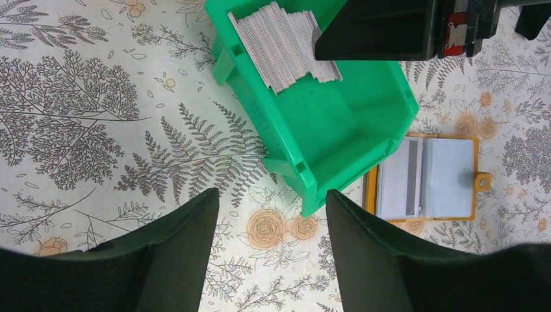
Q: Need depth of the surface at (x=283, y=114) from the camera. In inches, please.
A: 10.5 inches
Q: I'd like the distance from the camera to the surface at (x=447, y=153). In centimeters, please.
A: 32.9 centimeters
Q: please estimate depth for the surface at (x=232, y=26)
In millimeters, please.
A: 178 millimeters
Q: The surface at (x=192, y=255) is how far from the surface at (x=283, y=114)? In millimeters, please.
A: 185 millimeters
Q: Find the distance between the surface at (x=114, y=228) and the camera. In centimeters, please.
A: 22.7 centimeters
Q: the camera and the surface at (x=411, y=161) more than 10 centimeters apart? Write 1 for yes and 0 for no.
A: 1
